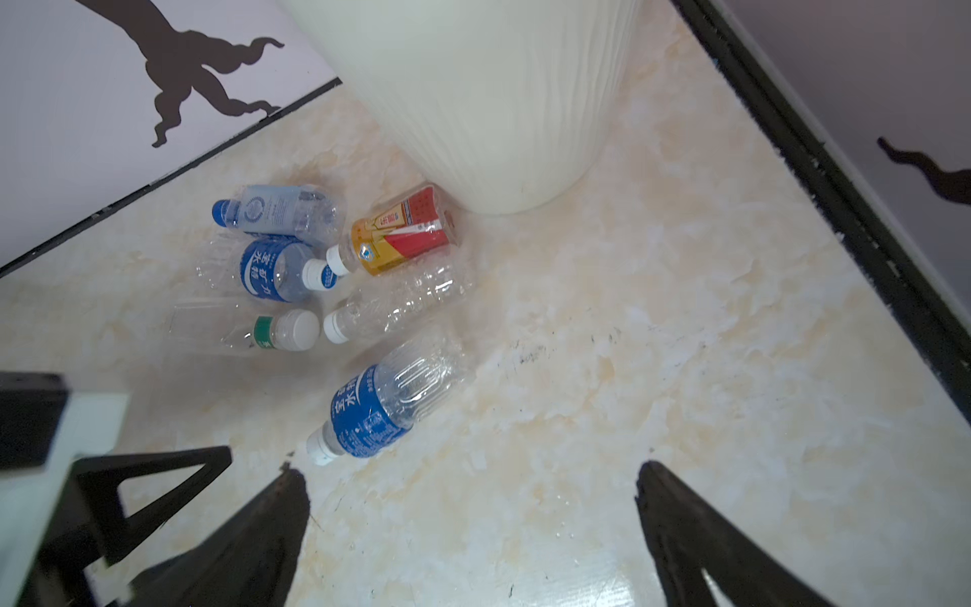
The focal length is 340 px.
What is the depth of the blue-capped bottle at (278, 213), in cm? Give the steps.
True size ≈ 5.1 cm
Edges: (273, 235), (285, 186)
Apparent size = sqrt((285 - 273)^2 + (235 - 186)^2) = 50 px
Distance = focal length * true size / apparent size = 340 * 5.1 / 50 = 34.7 cm
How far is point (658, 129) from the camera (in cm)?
33.1
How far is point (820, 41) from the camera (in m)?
0.305
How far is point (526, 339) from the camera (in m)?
0.318
